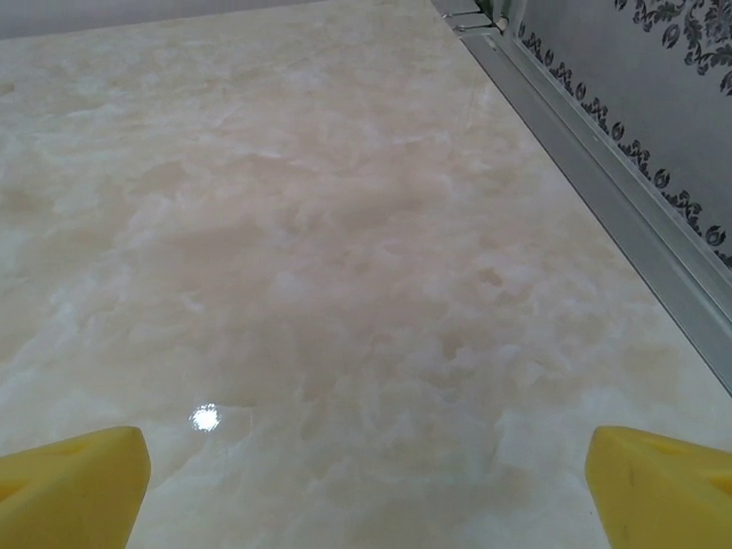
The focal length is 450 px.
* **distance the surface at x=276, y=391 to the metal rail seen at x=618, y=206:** 9.4 in
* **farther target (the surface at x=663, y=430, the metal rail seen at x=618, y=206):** The metal rail seen at x=618, y=206
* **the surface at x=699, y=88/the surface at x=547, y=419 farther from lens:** The surface at x=699, y=88
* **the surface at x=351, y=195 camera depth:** 11.1 in
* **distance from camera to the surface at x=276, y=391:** 8.1 in
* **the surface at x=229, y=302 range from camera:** 9.2 in
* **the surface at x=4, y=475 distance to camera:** 2.8 in
